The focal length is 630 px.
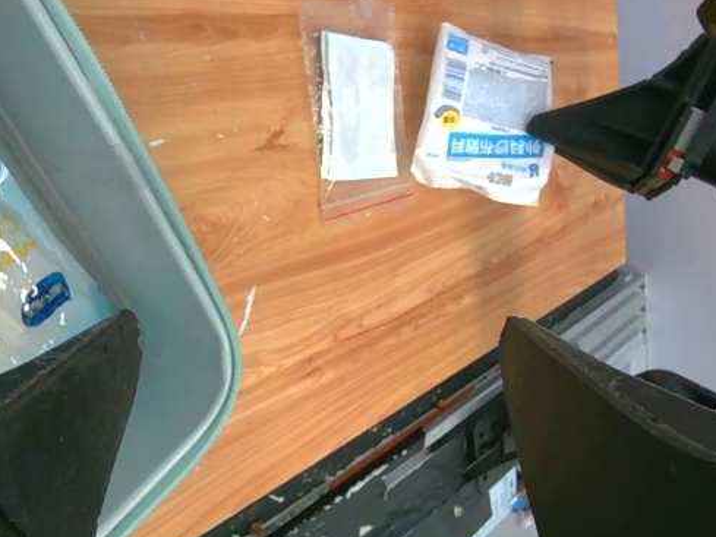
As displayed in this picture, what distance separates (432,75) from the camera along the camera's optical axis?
0.425 meters

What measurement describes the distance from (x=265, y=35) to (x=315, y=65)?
39 mm

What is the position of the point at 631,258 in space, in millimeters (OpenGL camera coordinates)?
(344, 13, -814)

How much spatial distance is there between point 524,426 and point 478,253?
399 mm

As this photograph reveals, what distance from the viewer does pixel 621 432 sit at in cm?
9.3

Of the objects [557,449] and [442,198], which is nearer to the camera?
[557,449]

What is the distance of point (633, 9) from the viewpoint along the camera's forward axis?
71.9cm

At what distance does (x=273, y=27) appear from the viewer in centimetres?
35.2

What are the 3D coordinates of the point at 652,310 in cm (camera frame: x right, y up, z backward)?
(37.2, -5.3, -82.2)

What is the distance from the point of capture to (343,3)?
388mm

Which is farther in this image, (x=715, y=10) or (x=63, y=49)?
(x=715, y=10)

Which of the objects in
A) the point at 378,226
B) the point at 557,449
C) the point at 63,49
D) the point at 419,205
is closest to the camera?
the point at 557,449

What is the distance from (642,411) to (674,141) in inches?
13.96

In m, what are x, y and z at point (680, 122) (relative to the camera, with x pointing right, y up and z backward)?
(0.198, 0.091, -0.397)

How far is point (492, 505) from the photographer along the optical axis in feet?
1.857

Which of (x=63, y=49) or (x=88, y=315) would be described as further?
(x=88, y=315)

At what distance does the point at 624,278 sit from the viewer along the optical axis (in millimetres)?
779

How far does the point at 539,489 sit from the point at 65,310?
20.8 centimetres

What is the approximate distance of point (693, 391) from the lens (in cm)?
53.8

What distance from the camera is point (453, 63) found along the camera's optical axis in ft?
1.388

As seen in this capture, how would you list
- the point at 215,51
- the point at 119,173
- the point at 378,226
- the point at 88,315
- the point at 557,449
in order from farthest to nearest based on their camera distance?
1. the point at 378,226
2. the point at 215,51
3. the point at 88,315
4. the point at 119,173
5. the point at 557,449

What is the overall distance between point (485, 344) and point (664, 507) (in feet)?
1.534

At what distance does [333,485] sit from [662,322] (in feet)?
1.857
